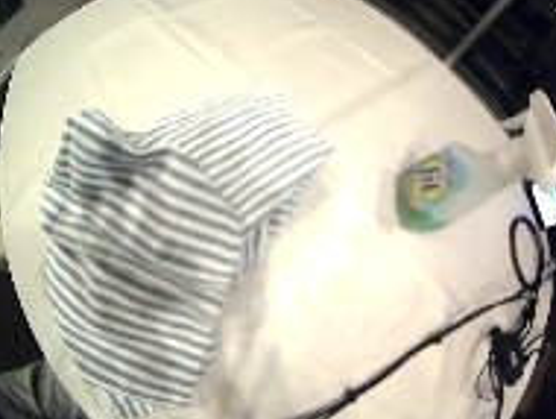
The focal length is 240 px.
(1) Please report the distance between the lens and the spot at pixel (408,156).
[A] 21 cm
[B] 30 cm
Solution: B
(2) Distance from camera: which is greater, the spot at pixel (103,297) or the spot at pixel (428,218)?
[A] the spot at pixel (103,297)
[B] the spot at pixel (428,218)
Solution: B
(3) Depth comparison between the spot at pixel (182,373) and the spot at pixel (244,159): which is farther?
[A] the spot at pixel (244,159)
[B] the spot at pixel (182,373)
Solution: A
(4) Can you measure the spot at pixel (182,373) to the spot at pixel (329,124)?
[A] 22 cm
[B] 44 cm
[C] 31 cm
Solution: C
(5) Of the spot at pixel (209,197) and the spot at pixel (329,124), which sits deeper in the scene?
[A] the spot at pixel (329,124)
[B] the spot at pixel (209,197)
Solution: A
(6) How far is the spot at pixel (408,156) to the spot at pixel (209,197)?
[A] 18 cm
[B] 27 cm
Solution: B
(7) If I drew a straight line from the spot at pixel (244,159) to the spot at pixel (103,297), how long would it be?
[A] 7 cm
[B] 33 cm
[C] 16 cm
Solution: C
